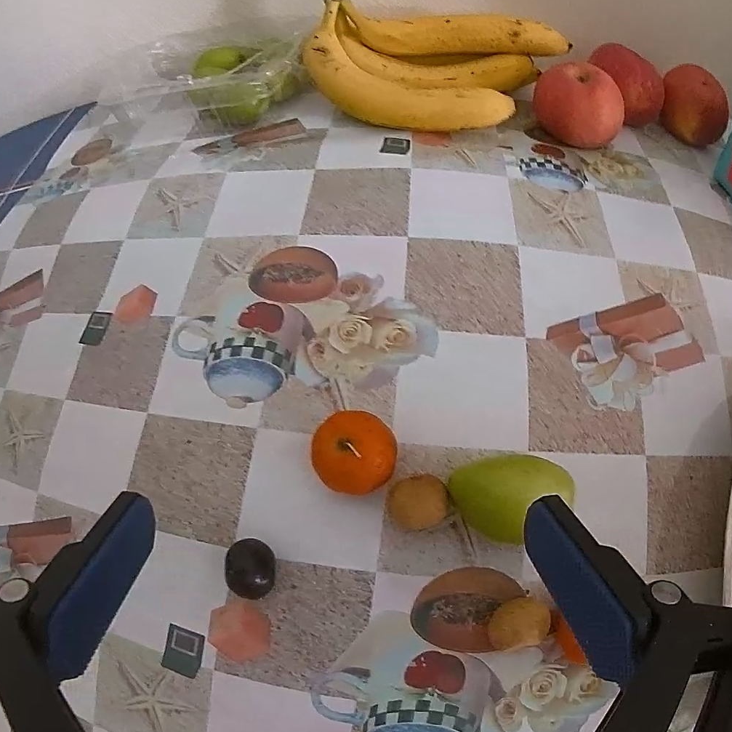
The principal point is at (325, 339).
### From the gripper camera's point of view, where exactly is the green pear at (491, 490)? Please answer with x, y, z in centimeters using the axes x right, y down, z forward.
(6.1, 4.9, 16.2)

